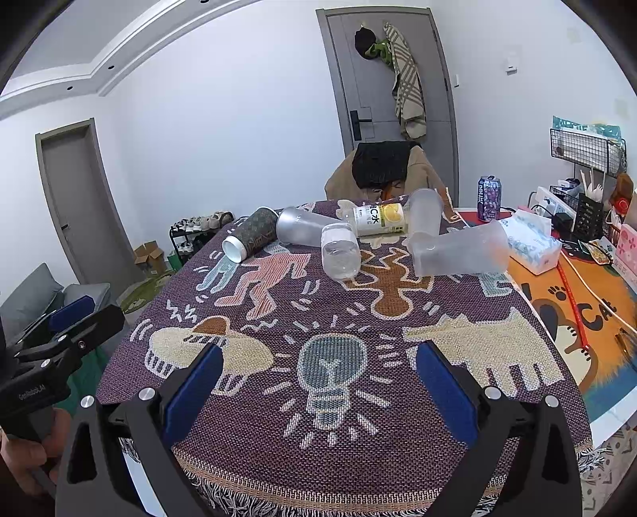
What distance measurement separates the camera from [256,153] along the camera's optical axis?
5.748 feet

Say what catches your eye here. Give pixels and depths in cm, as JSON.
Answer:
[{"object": "yellow-labelled bottle", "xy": [378, 220], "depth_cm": 48.9}, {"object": "patterned table cloth", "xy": [342, 318], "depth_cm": 32.6}, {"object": "large frosted cup", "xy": [457, 250], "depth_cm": 33.1}]

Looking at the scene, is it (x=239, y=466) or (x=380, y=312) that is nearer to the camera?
(x=239, y=466)

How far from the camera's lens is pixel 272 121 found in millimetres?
1596

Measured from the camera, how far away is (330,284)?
15.68 inches

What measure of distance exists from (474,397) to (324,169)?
1905 millimetres

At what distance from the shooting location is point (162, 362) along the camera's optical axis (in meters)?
0.291

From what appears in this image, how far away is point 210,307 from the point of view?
399mm

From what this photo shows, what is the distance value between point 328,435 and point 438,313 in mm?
206

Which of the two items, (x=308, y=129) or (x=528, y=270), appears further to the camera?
(x=308, y=129)

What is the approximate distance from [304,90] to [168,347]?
1.856 m

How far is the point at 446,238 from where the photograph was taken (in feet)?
1.116

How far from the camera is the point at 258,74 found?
1.385m

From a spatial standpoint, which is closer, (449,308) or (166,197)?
(449,308)

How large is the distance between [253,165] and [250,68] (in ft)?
2.786

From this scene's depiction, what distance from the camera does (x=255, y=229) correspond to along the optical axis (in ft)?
1.738

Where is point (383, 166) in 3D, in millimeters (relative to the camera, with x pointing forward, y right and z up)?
(1001, 297, 477)

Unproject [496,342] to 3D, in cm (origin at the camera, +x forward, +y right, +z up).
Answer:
(22.7, 21.3, -8.4)
